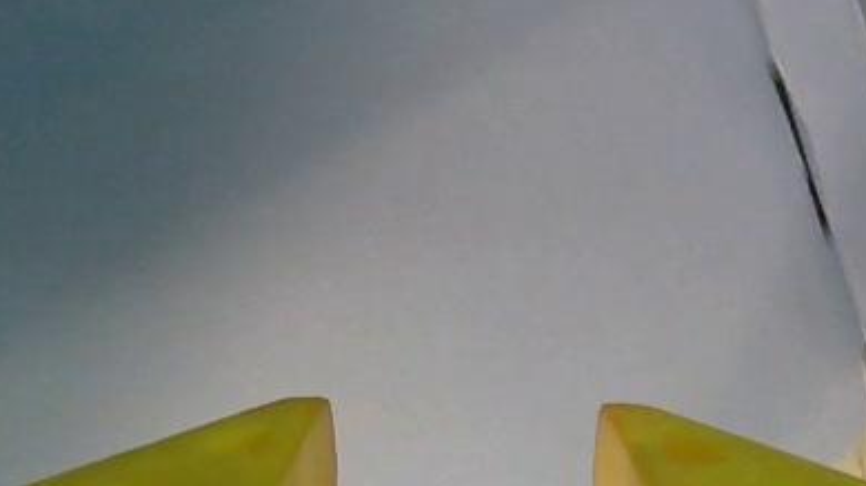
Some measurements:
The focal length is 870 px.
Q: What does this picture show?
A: Two yellow-green gripper fingers reach in from the bottom of the view over a plain, pale grey surface.
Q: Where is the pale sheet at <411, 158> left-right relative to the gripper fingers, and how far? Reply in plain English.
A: The left/right gap between the gripper fingers and the pale sheet at <411, 158> measures 13 mm to the left.
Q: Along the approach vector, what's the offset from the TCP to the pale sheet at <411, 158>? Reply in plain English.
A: In the gripper's forward direction, the gap from the tips to the pale sheet at <411, 158> measures 106 mm.
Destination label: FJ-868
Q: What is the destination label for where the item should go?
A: The destination label is FJ-868.
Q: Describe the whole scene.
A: A smooth, pale grey surface fills most of the view, with a darker bluish shadow across the upper left. Two yellow-green gripper fingers with a gap between them poke in at the bottom. Along the right side there is a whitish edge with a narrow dark gap or slot.
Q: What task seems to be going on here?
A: No clear task can be made out, as the open gripper is just over a plain pale surface with nothing held between its fingers.
